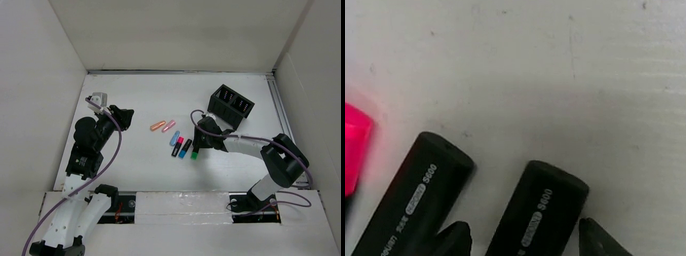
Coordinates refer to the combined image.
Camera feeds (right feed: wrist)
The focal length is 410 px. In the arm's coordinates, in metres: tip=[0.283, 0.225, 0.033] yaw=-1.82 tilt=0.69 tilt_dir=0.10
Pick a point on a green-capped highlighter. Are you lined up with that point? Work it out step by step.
Green-capped highlighter: pixel (532, 225)
Spot straight below the gripper: (525, 229)
Offset right in the image ~ 0.004 m
Offset up in the image ~ 0.003 m
Image right, in the arm's axes = (cos(yaw), sin(yaw)) = (cos(-1.82), sin(-1.82)) = (-0.247, -0.969)
Image up, in the arm's axes = (-sin(yaw), cos(yaw)) = (0.969, -0.247)
Move = offset right * image right + offset up * image up = 0.004 * (-0.247, -0.969) + 0.003 * (0.969, -0.247) = (0.002, -0.005) m
New position = tip + move = (0.283, 0.225) + (0.002, -0.005) = (0.285, 0.220) m
Length of the move = sqrt(0.002**2 + (-0.005)**2) = 0.005 m
Lined up (within 0.02 m)? 0.005 < 0.02, so yes
